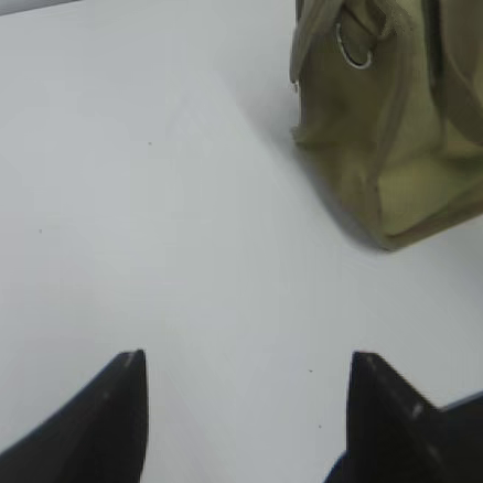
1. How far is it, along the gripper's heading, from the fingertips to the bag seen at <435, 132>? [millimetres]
279 mm along the approach axis.
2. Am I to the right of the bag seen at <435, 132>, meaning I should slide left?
no
